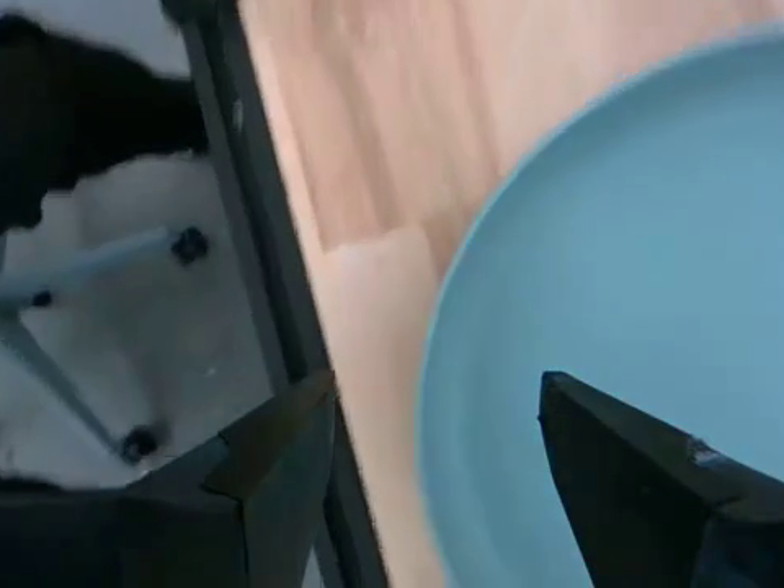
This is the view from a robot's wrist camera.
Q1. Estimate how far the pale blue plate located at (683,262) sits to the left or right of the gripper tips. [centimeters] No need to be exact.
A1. right 7 cm

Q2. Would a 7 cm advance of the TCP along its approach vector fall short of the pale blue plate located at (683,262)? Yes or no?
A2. no

